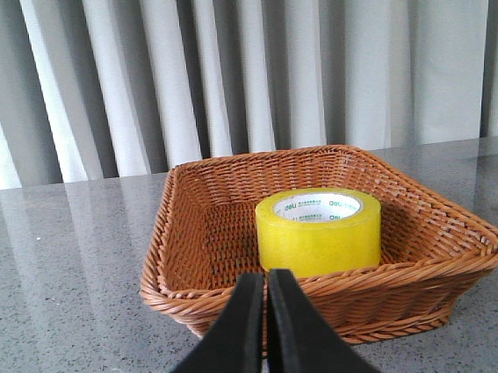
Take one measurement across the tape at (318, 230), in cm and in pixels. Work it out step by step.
Actual size: about 10.3 cm
Edge pixels: (257, 237), (379, 226)
Size in the image = sqrt((379 - 257)^2 + (237 - 226)^2) = 122 px
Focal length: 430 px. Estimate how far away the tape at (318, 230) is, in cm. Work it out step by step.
Distance = focal length * actual size / size in the image = 430 * 10.3 / 122 = 36.3 cm
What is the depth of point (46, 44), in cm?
65.7
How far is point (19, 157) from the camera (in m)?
0.716
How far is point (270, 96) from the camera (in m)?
0.742
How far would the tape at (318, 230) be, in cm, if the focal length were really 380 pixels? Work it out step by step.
Distance = focal length * actual size / size in the image = 380 * 10.3 / 122 = 32.1 cm
